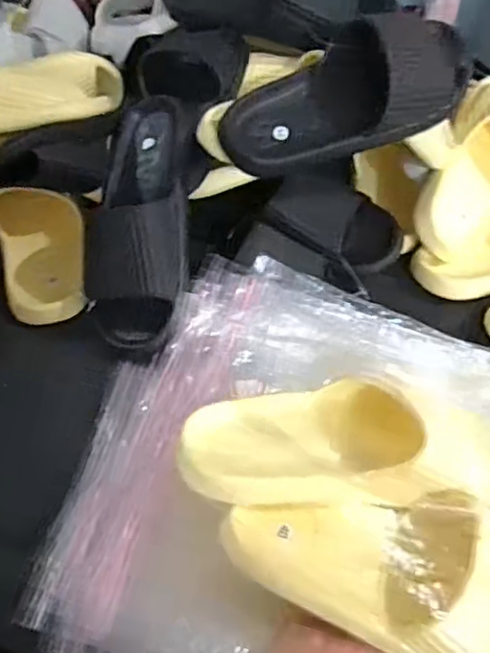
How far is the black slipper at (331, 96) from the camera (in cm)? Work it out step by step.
Edges: (221, 146), (463, 43)
Real size across the view ≈ 25.2 cm
Size in the image = √((463 − 221)² + (146 − 43)²) = 263 px
Focal length ≈ 600 px
Distance from the camera = focal length × real size / size in the image = 600 × 25.2 / 263 = 57.5 cm
